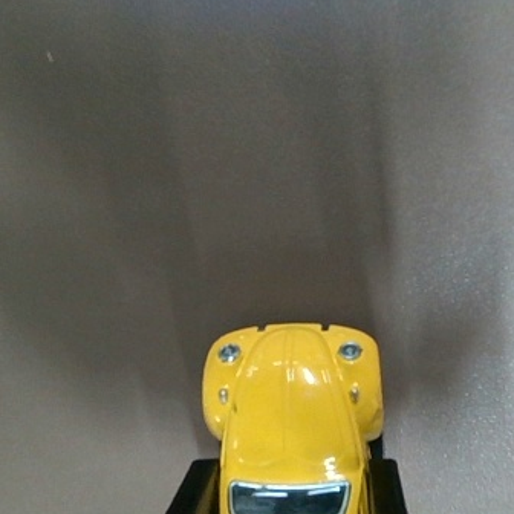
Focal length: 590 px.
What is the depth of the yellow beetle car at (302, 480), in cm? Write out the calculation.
Real span: about 3.3 cm
Endpoints: (221, 480), (366, 480)
Apparent span = 366 - 221 = 145 px
Depth = focal length * real span / apparent span = 590 * 3.3 / 145 = 13.4 cm
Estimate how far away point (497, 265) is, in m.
0.159
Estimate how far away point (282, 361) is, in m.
0.142
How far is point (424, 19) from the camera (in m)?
0.148
